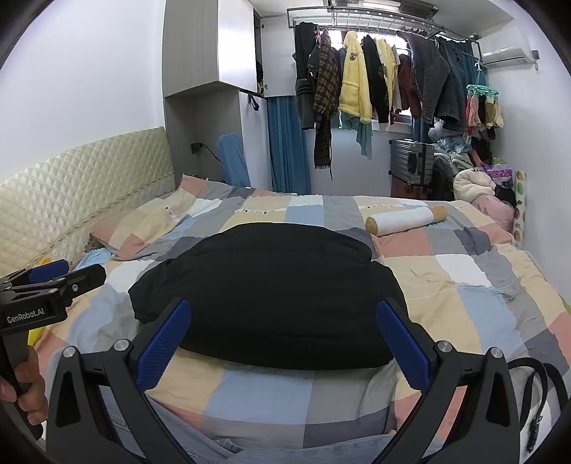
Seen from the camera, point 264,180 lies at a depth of 224 centimetres.
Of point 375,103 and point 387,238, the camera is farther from point 375,103.
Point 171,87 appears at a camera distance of 116 centimetres.
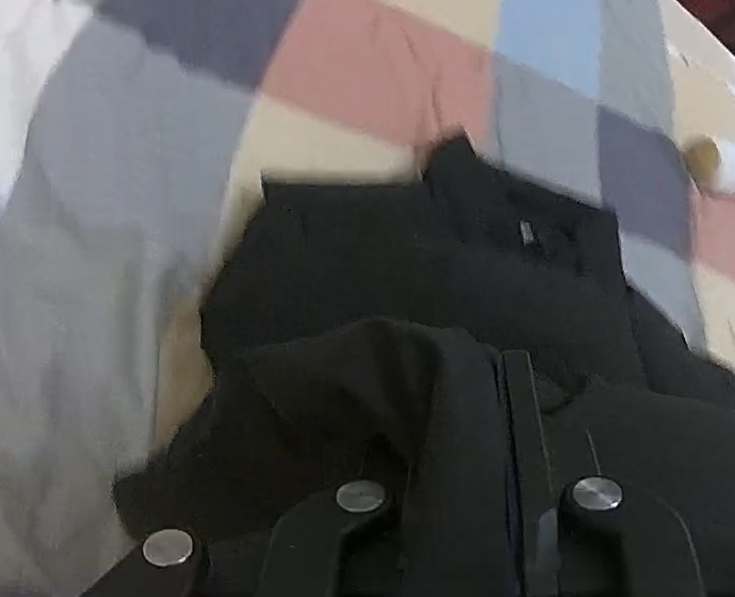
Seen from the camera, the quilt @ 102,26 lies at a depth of 45 centimetres.
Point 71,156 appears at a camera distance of 42 centimetres.
